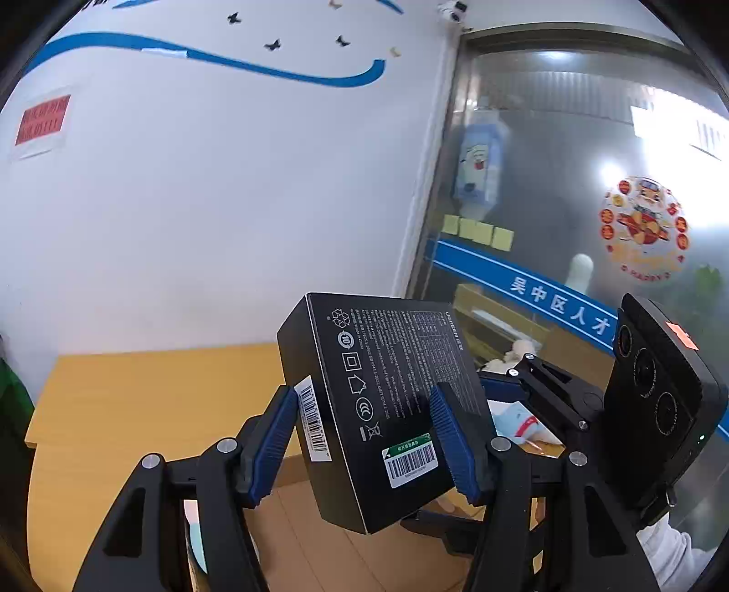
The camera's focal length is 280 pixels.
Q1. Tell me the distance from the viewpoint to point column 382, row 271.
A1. approx. 43.6 in

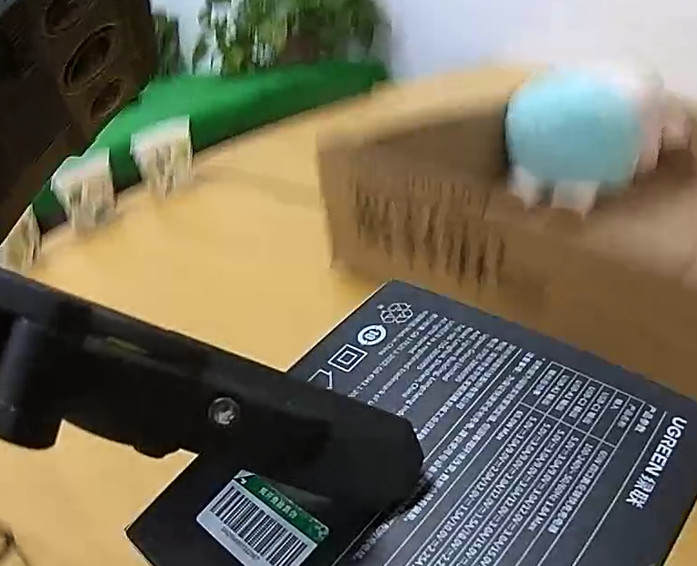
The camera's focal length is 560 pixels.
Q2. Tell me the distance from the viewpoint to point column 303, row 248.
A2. approx. 16.4 in

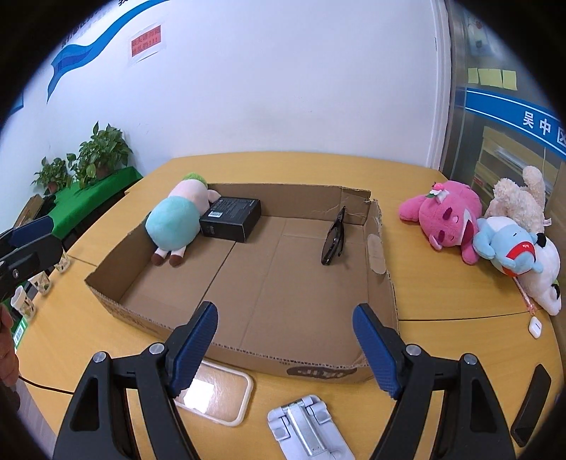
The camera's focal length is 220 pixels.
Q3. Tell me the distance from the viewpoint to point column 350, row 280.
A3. approx. 13.9 in

